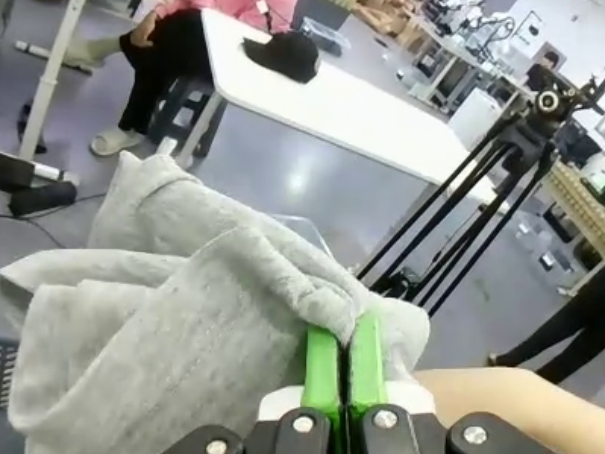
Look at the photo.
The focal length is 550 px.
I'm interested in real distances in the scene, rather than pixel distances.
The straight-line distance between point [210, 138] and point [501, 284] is 211 cm.
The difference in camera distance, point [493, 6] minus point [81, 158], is 376 cm.
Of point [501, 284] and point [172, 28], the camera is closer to point [172, 28].
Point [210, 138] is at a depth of 271 cm.
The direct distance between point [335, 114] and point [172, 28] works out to 94 cm.
